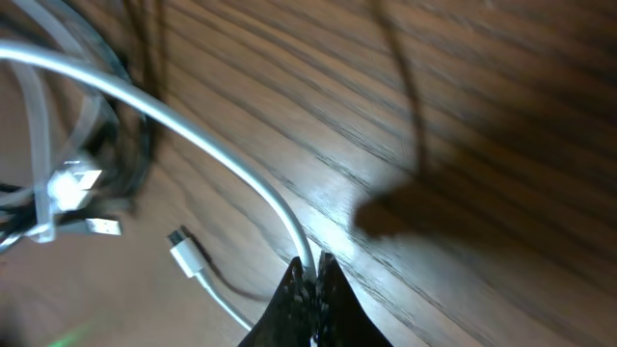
The spot at (145, 240) closer than 32 centimeters to the lens?
=> yes
Does the camera see the spot at (88, 247) from a shorter distance than the spot at (457, 212)?
=> no
Let me know the depth of the spot at (354, 50).
=> 9.2 centimeters
How much distance lies between the spot at (88, 247) and the spot at (162, 306), point to point?
=> 7.4 centimeters
Find out if the spot at (564, 294) is farther than 19 centimeters from the camera
=> no
